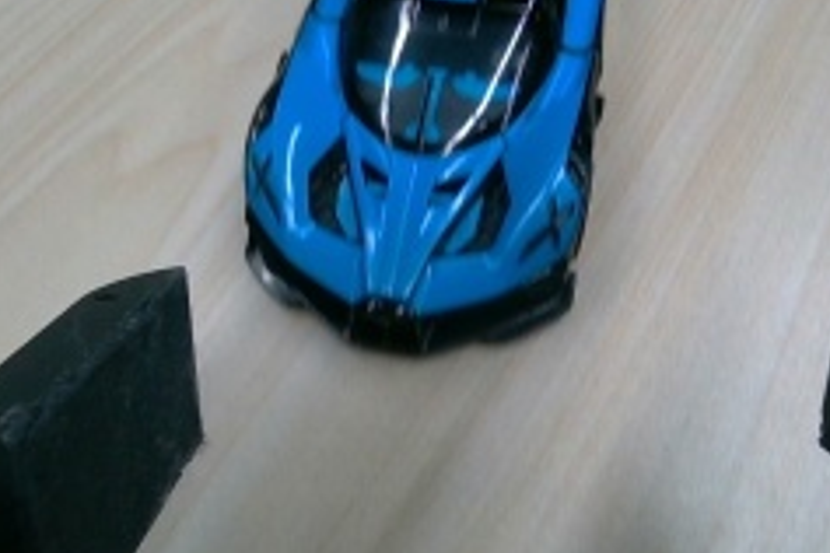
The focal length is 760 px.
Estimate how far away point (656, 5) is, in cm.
19.3
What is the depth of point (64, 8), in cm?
19.8
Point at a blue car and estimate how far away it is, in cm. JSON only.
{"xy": [422, 134], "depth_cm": 14.6}
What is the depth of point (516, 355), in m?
0.149
